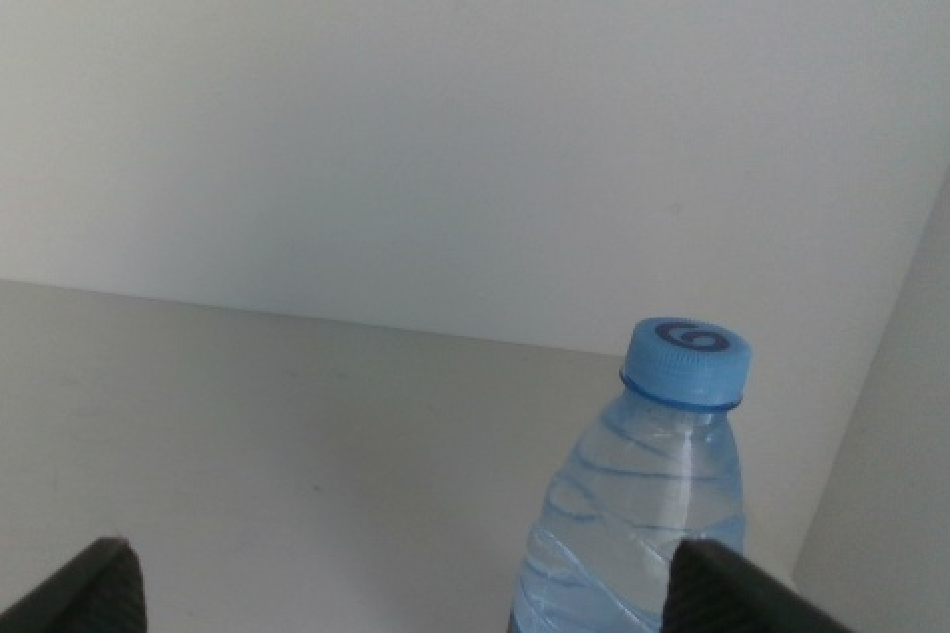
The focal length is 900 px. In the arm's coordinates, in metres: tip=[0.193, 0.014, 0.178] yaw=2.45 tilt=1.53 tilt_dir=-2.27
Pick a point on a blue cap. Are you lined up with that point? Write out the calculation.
Blue cap: at (688, 361)
Spot straight below the gripper: below the image
Error right in the image ≈ 0.078 m
Error up in the image ≈ 0.115 m
Image right, in the arm's axes = (cos(yaw), sin(yaw)) = (cos(2.45), sin(2.45)) = (-0.770, 0.638)
Image up, in the arm's axes = (-sin(yaw), cos(yaw)) = (-0.638, -0.770)
Move = error right × image right + error up × image up = 0.078 × (-0.770, 0.638) + 0.115 × (-0.638, -0.770) = (-0.133, -0.039) m
New position = tip + move = (0.193, 0.014) + (-0.133, -0.039) = (0.060, -0.025) m
Length of the move = √((-0.133)² + (-0.039)²) = 0.139 m
Lined up (within 0.02 m)? 0.139 ≥ 0.02, so no
